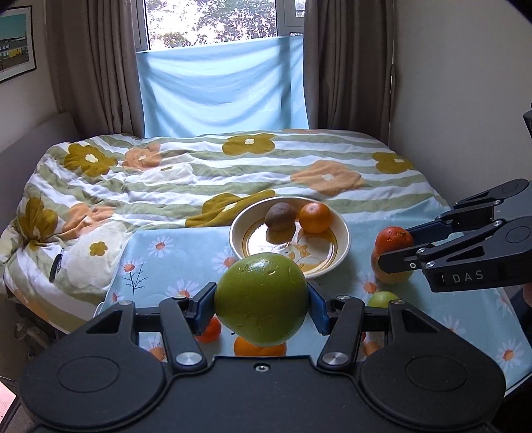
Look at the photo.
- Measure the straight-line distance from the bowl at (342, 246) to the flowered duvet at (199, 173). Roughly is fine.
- About 78 cm
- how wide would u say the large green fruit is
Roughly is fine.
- About 5 cm
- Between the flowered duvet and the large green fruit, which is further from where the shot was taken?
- The flowered duvet
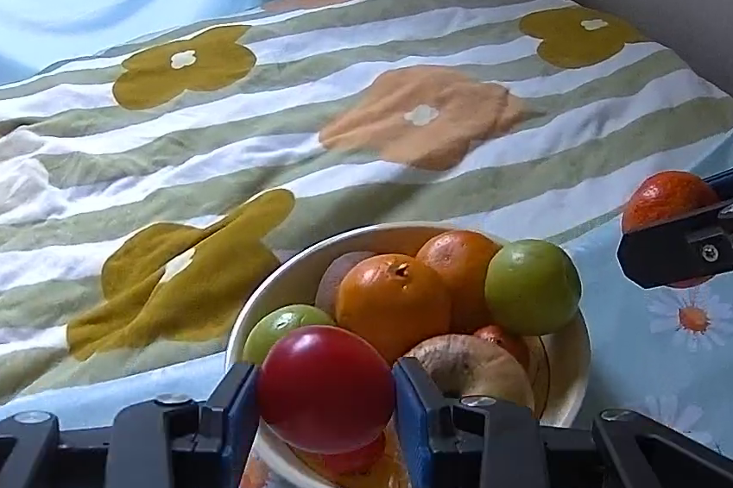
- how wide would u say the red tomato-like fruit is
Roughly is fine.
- About 3 cm
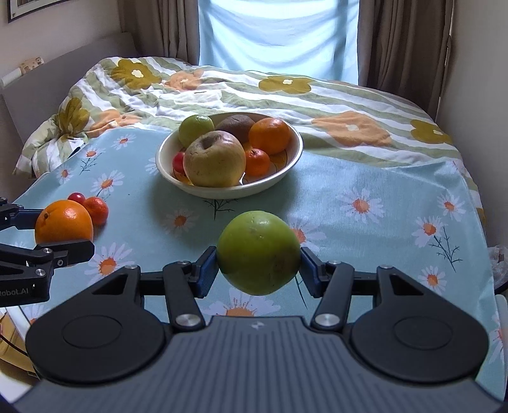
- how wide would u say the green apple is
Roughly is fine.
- About 4 cm
